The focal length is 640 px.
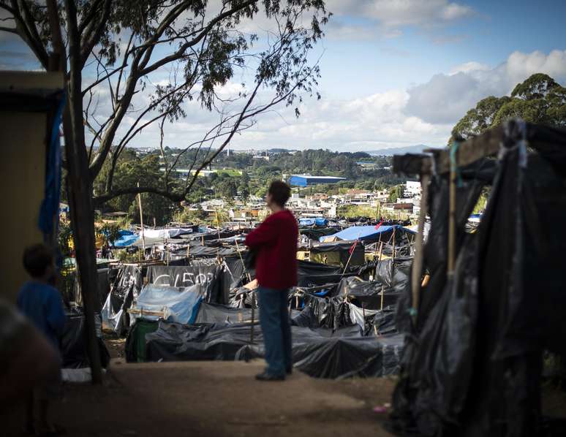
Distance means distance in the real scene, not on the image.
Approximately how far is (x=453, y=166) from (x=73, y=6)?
1169 cm

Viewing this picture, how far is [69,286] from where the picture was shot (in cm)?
2105

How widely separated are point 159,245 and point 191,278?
17.7 meters

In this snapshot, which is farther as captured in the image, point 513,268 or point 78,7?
point 78,7

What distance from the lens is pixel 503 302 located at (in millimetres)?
4207

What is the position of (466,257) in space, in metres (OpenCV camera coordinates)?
(1.32, 0.28, 4.60)

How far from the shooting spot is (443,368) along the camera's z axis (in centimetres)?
452

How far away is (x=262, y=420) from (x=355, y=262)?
2976 centimetres

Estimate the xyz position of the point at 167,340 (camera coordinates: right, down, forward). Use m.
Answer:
(-2.14, 2.26, 11.85)

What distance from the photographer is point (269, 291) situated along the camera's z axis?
604 centimetres

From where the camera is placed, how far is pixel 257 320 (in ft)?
43.2

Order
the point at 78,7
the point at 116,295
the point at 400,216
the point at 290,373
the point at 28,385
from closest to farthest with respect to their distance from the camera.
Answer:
the point at 28,385 < the point at 290,373 < the point at 78,7 < the point at 116,295 < the point at 400,216

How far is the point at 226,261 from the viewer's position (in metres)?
26.3

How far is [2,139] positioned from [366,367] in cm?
708

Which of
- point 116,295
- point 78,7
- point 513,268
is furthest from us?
point 116,295

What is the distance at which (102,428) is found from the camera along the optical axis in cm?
503

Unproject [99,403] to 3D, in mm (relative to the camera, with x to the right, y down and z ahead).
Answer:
(-1642, 1655, 5734)

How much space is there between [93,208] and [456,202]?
41.7 ft

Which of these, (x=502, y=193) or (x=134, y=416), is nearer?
(x=502, y=193)

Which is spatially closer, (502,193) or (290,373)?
(502,193)

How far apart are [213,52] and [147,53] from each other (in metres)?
1.96

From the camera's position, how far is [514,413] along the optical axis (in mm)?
4246

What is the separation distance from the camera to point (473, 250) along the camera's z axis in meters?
4.59
